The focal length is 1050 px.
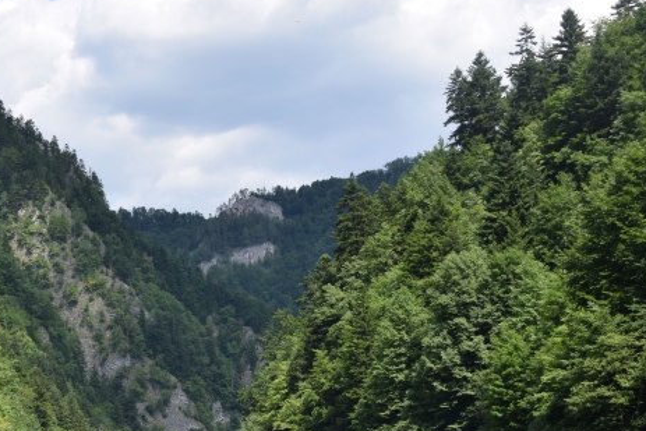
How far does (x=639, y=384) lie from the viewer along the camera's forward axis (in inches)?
2225

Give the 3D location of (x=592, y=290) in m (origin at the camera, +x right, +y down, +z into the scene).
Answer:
(16.58, 4.72, 67.10)

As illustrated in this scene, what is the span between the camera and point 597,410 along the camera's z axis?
2374 inches

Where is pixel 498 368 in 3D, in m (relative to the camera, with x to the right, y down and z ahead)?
(12.04, 10.61, 73.73)

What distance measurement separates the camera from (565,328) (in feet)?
209

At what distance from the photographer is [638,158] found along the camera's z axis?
67301 millimetres

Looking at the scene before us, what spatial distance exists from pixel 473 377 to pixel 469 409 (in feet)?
8.45

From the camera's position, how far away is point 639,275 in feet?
208

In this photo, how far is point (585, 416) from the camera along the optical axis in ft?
199

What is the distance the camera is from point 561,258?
254 feet

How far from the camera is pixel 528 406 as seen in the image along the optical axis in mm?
69177

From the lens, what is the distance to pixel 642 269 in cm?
6337

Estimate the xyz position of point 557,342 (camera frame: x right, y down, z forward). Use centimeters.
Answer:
(1387, 760, 6412)
